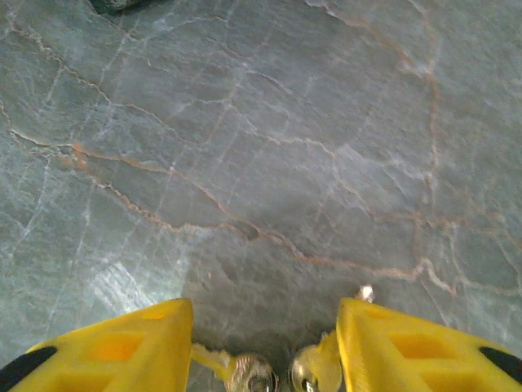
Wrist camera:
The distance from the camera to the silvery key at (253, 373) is 98mm.
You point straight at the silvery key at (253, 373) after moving 4mm left and 21mm down.
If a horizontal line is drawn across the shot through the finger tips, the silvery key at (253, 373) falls below it.
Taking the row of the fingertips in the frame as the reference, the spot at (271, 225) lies above it.
